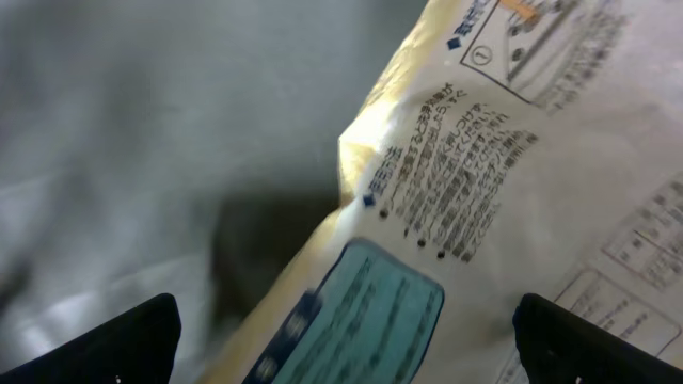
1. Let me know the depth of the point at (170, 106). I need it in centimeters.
9.9cm
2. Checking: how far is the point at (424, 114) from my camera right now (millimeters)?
80mm
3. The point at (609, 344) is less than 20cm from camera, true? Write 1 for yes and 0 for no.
1
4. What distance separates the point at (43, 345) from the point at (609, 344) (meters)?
0.151m
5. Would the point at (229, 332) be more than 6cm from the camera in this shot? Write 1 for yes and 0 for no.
1
